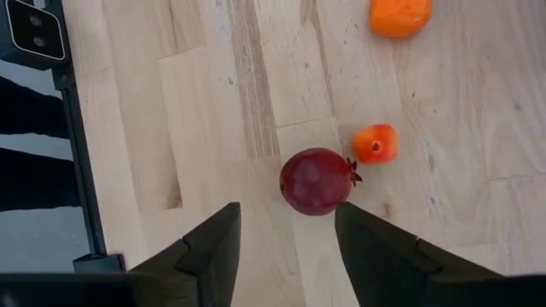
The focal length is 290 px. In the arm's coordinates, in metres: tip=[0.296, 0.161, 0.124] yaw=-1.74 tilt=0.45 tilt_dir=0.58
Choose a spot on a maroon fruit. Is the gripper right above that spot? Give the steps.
Maroon fruit: at (316, 181)
Spot straight below the gripper: (314, 188)
Offset right in the image ≈ 0.000 m
Offset up in the image ≈ 0.004 m
Image right, in the arm's axes = (cos(yaw), sin(yaw)) = (cos(-1.74), sin(-1.74)) = (-0.168, -0.986)
Image up, in the arm's axes = (-sin(yaw), cos(yaw)) = (0.986, -0.168)
Move = offset right * image right + offset up * image up = 0.000 * (-0.168, -0.986) + 0.004 * (0.986, -0.168) = (0.004, -0.001) m
Target = tip + move = (0.296, 0.161) + (0.004, -0.001) = (0.300, 0.160) m
Distance to move = sqrt(0.004^2 + (-0.001)^2) = 0.004 m
Lined up (within 0.02 m)? 0.004 < 0.02, so yes
